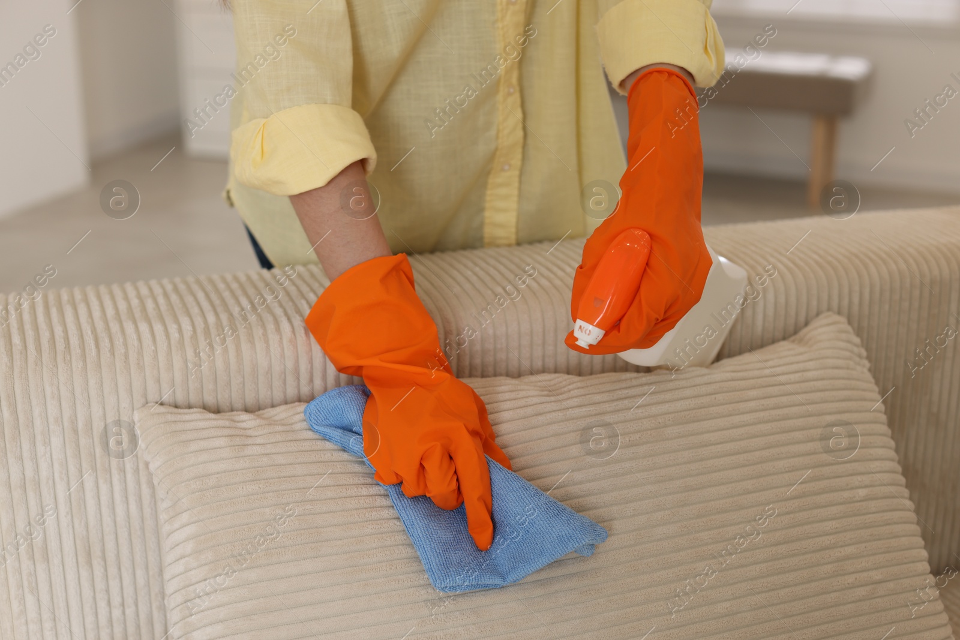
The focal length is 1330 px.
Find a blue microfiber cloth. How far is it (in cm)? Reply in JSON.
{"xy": [447, 532], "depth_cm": 96.5}
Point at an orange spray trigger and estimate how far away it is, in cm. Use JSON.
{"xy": [612, 286], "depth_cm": 92.9}
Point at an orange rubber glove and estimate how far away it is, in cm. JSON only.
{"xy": [410, 391], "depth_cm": 99.3}
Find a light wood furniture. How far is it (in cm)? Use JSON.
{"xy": [798, 93], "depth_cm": 349.4}
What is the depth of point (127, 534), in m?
1.063
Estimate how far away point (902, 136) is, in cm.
383.0
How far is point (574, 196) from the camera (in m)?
1.324
